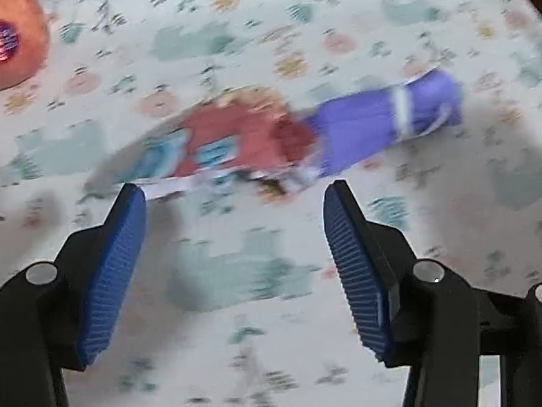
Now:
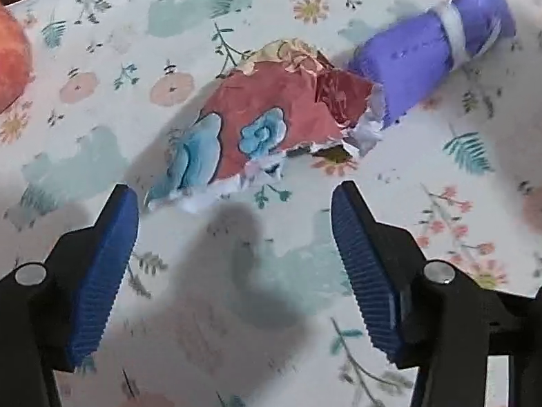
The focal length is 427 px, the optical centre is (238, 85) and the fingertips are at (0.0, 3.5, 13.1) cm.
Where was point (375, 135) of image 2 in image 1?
[310, 179]
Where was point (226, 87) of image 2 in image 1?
[201, 112]
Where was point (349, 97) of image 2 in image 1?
[297, 143]
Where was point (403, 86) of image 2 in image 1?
[349, 145]
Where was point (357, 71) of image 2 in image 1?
[311, 124]
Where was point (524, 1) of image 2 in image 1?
[484, 98]
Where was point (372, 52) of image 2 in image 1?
[326, 112]
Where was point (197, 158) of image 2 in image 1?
[162, 159]
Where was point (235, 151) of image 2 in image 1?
[194, 158]
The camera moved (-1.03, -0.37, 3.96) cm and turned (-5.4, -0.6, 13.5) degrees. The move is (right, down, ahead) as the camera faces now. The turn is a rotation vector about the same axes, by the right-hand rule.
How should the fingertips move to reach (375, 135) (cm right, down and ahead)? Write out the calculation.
Match in image 1: (310, 179)
Lens distortion: small
Corrected for the turn = (310, 179) rotated by (5.4, 0.6, -13.5) degrees = (329, 118)
Disparity in x = 329 - 375 = -46 px
Pixels from centre = 329 - 238 = 91 px
Depth = (focal length * move right - pixels from centre * move ahead) / disparity = (427 * (-1.03) - 91 * 3.96) / (-46) = (-439.81 - 360.36) / (-46) = -800.17 / (-46) = 17.4 cm
Right of the camera ≈ 5.8 cm
Down from the camera ≈ 2.1 cm
Offset = (right, down, depth) - fingertips = (5.8, 2.1, 17.4) - (0.0, 3.5, 13.1) = (5.8, -1.4, 4.3) cm
Between the fingers? no
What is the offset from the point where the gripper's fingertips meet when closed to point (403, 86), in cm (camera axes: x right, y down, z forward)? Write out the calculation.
Match in image 1: (349, 145)
Lens distortion: too large to triangulate
Estimated depth ≈ 17.5 cm
Right of the camera ≈ 7.1 cm
Down from the camera ≈ 0.0 cm
Offset = (right, down, depth) - fingertips = (7.1, 0.0, 17.5) - (0.0, 3.5, 13.1) = (7.1, -3.5, 4.4) cm
Between the fingers? no
